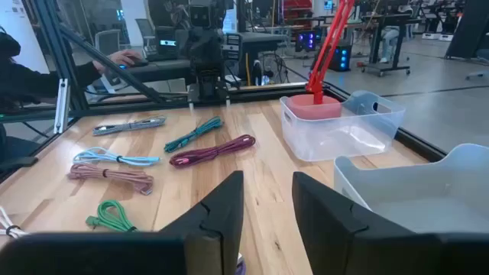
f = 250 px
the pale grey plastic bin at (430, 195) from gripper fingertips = 34 cm
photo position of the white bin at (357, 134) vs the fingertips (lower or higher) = higher
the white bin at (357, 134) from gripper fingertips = 37 cm
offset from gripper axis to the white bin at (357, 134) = 18 cm to the right; 9 cm down
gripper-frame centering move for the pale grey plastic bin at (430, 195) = 24 cm to the right; 14 cm down
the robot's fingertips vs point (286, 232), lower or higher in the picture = higher
